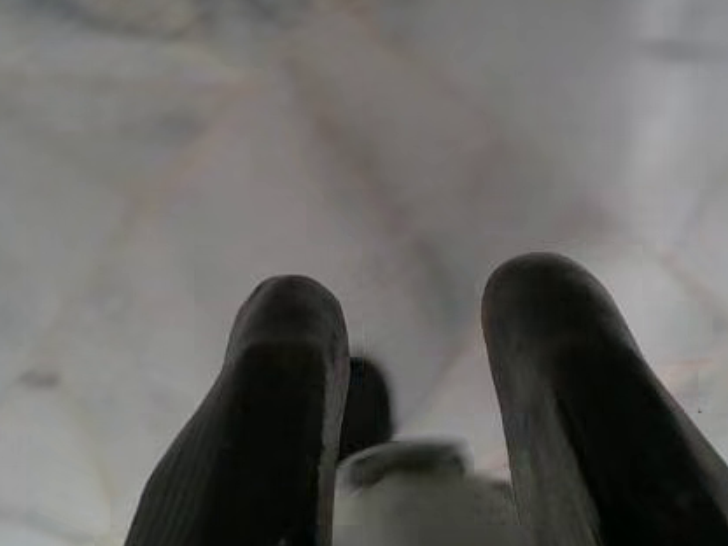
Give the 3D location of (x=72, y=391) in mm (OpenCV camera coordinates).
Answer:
(-263, 107, 641)

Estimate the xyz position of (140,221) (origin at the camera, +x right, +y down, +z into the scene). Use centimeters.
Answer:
(-20.1, -4.7, 64.2)

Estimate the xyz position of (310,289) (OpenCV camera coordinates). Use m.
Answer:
(-0.008, 0.003, 0.110)

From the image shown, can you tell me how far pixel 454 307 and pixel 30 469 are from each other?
0.412 metres

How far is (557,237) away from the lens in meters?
0.656

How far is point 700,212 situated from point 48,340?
61.7 centimetres

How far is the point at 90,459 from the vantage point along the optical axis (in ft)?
2.101

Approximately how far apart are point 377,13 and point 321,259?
9.27 inches

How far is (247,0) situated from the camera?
64.7cm

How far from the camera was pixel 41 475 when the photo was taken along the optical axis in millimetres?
640

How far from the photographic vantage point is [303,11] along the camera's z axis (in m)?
0.649

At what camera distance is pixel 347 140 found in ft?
2.120

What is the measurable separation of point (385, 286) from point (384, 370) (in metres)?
0.076

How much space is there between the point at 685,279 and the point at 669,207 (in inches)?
2.73

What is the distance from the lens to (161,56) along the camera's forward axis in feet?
2.116

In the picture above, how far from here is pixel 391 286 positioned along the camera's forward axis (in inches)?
25.37

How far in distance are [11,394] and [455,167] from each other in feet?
1.492

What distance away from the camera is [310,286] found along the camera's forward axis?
0.112 m
